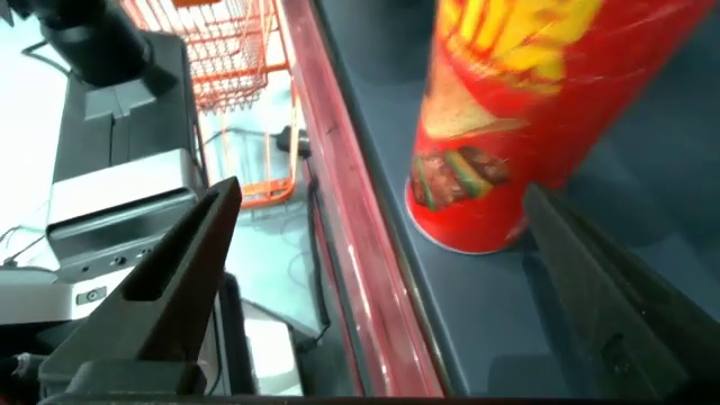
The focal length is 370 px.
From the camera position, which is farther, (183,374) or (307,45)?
(307,45)

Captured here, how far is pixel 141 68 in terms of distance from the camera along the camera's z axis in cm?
42.6

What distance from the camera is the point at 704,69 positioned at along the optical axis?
25.2 centimetres

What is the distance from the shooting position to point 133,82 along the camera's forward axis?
420 mm

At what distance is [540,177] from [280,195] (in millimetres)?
1272

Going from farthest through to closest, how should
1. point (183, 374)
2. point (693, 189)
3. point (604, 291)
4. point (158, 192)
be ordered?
point (158, 192) → point (693, 189) → point (604, 291) → point (183, 374)

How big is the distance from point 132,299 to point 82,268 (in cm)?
34.9

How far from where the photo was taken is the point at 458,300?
0.18 meters

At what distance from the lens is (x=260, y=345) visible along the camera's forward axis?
0.92 metres

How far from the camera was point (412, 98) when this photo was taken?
9.67 inches

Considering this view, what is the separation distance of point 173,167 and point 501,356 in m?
0.34

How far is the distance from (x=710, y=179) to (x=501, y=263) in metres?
0.14

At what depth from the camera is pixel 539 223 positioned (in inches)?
4.46

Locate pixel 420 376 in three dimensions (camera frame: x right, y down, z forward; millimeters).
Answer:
(29, 83, 174)

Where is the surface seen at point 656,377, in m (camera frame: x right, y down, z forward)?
(0.056, 0.033, 0.068)

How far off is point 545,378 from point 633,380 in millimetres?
104

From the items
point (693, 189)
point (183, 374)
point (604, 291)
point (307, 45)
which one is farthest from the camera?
point (307, 45)

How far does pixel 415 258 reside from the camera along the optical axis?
0.635ft

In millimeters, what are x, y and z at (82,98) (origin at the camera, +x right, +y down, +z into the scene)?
(-318, -119, 419)

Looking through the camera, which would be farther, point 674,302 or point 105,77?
point 105,77

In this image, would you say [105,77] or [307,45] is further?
[105,77]

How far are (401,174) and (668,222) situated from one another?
0.496ft

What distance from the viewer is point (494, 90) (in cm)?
10.4
